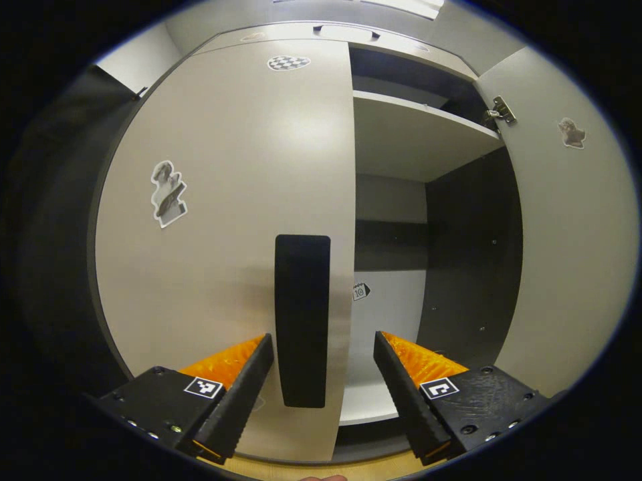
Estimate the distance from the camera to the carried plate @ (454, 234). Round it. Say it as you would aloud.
not in frame
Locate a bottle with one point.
can't see any bottle
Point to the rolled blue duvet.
not found
